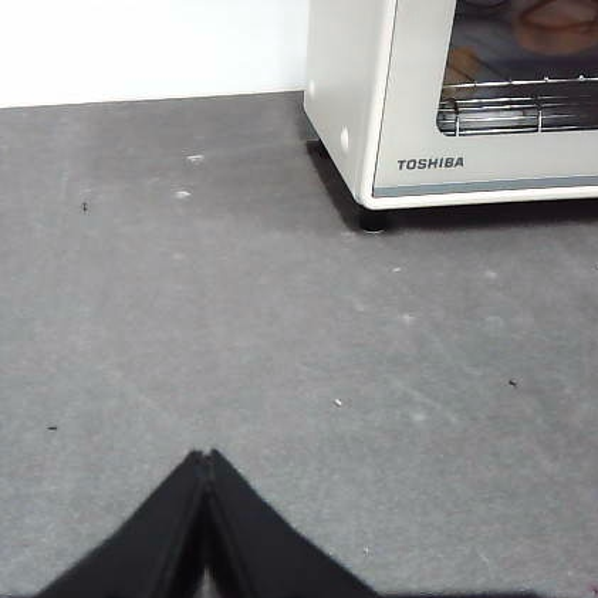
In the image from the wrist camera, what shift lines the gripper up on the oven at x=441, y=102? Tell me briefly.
5.3 inches to the right and 2.7 inches up, roughly.
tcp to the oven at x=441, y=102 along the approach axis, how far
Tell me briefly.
11.5 inches ahead.
